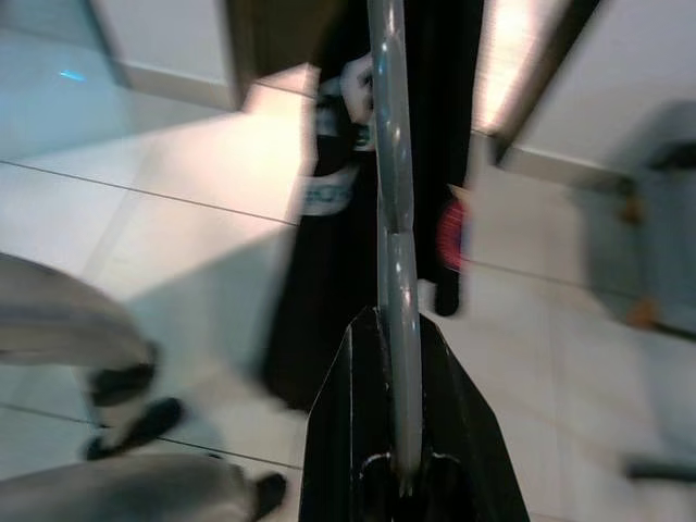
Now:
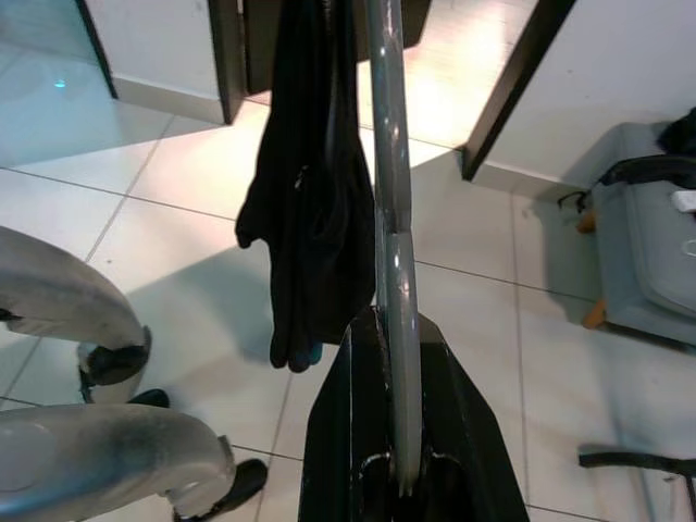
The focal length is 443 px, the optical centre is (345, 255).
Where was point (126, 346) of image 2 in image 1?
[128, 365]
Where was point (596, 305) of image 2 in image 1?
[641, 303]
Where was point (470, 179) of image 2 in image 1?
[502, 167]
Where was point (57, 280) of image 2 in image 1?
[43, 305]
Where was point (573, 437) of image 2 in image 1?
[616, 448]
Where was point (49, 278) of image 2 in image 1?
[34, 305]
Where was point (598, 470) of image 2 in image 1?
[645, 484]
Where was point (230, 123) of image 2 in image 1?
[240, 109]
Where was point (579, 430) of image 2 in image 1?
[623, 441]
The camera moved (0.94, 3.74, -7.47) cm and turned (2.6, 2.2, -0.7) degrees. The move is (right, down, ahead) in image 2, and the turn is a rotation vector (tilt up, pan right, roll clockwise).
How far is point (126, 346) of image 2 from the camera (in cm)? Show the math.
Same point in image 1: (128, 365)
Lens distortion: small
Corrected for the turn = (128, 365) rotated by (-2.6, -2.2, 0.7) degrees = (102, 386)
Parallax in y = 386 − 346 = 40 px
Pixels from centre = 386 − 255 = 131 px
Depth = (focal length × move down − pixels from centre × move ahead) / parallax = (443 × 3.74 − 131 × (-7.47)) / 40 = (1656.82 − (-978.57)) / 40 = 2635.39 / 40 = 65.9 cm
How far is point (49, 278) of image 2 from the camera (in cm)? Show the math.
Same point in image 1: (34, 305)
Lens distortion: small
Corrected for the turn = (34, 305) rotated by (-2.6, -2.2, 0.7) degrees = (5, 323)
Parallax in y = 323 − 278 = 45 px
Pixels from centre = 323 − 255 = 68 px
Depth = (focal length × move down − pixels from centre × move ahead) / parallax = (443 × 3.74 − 68 × (-7.47)) / 45 = (1656.82 − (-507.96)) / 45 = 2164.78 / 45 = 48.1 cm
